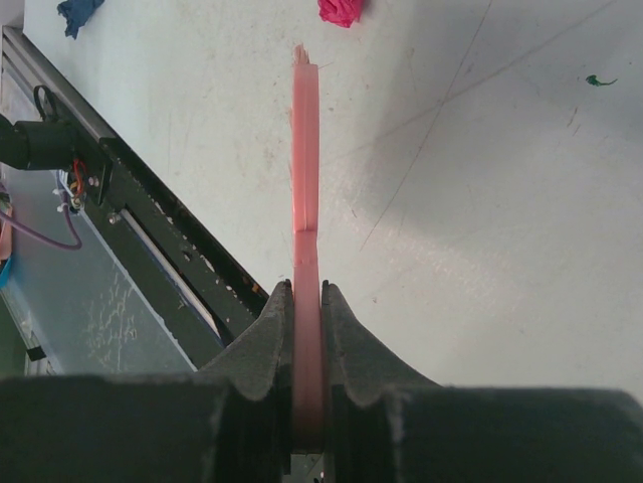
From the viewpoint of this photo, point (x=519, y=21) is 0.225 m away.
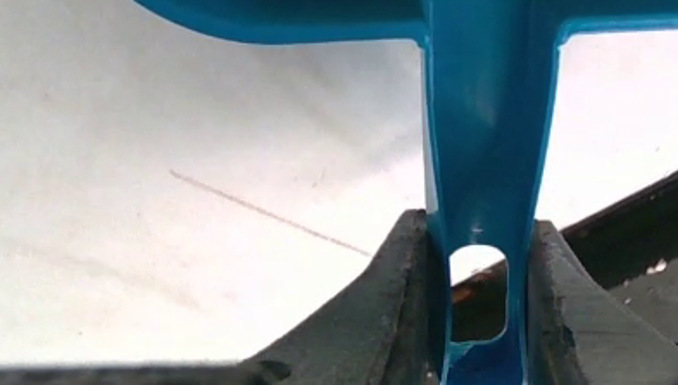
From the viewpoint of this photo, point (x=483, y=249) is 0.137 m away.
